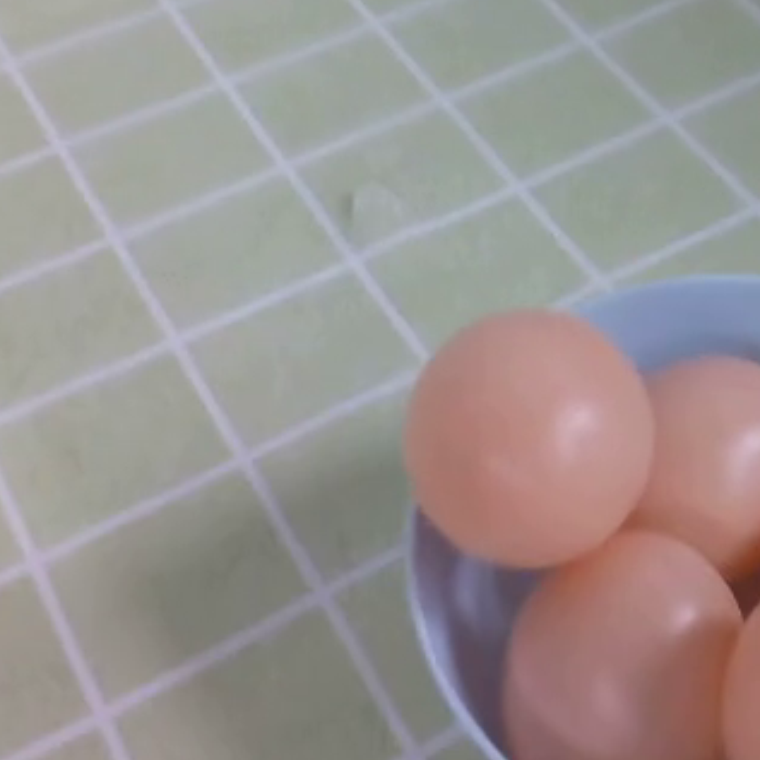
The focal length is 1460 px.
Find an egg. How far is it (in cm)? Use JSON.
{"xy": [530, 429], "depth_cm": 26.8}
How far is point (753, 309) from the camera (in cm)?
31.2
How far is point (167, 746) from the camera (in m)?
0.31
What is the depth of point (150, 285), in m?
0.40
